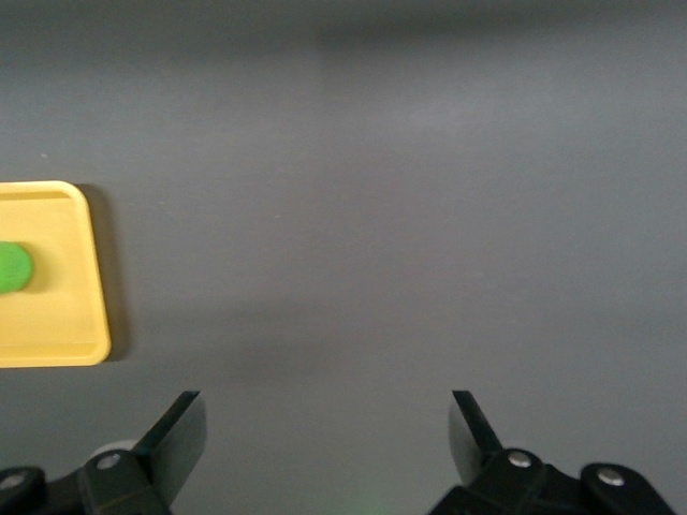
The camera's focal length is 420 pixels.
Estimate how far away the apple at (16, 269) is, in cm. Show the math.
Real size ~ 6.6 cm
Edges: (16, 244), (16, 291)
Apparent size = 291 - 244 = 47 px
Distance = focal length * real size / apparent size = 420 * 6.6 / 47 = 59.0 cm
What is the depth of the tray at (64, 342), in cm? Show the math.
Real size ~ 26.5 cm
Edges: (52, 181), (57, 366)
Apparent size = sqrt((57 - 52)**2 + (366 - 181)**2) = 185 px
Distance = focal length * real size / apparent size = 420 * 26.5 / 185 = 60.2 cm
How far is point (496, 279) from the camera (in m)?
0.58
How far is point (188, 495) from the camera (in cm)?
65.8
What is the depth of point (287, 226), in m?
0.57
